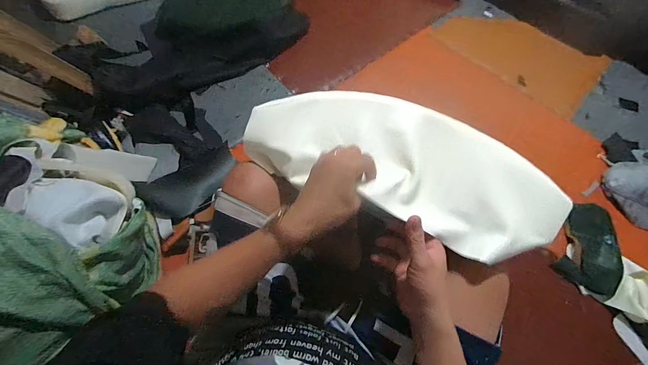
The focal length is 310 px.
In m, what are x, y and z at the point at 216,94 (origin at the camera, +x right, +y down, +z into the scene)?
(-0.384, -0.315, 1.096)

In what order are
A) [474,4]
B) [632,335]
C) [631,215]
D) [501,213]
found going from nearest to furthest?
1. [501,213]
2. [632,335]
3. [631,215]
4. [474,4]

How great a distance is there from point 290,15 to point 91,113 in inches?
30.95

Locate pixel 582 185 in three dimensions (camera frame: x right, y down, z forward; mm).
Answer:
(835, 11, 989)

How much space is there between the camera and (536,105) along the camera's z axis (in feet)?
3.748

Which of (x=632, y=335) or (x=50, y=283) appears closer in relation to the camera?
(x=50, y=283)

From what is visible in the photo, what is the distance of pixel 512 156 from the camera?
44.9cm

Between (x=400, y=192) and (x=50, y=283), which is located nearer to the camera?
(x=400, y=192)

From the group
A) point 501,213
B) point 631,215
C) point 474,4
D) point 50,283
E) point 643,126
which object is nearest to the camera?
point 501,213

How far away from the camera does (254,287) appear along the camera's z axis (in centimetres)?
49.1

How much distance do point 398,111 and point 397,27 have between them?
3.910ft

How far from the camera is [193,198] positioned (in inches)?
34.47

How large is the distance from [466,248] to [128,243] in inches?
24.31

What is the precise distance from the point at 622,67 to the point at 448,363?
142.0 centimetres

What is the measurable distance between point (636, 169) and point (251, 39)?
1.398 meters

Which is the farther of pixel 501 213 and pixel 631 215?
pixel 631 215

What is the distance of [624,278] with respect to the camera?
2.767ft

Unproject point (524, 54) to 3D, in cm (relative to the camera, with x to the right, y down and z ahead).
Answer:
(76.0, -48.5, 116.1)

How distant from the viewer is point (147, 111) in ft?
3.246

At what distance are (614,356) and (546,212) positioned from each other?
2.282 feet

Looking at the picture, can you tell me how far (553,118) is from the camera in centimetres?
110.9

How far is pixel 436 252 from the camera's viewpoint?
42.5 cm

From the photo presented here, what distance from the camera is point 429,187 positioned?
457 millimetres
